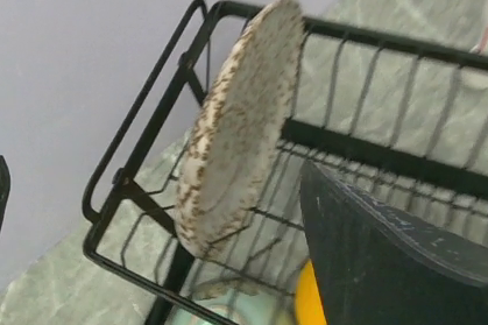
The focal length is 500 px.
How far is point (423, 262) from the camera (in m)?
0.077
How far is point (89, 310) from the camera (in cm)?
53.6
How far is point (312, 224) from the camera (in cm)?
13.5
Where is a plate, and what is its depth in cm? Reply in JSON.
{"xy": [231, 149], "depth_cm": 31.3}
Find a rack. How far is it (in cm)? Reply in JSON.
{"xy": [481, 182], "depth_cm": 44.3}
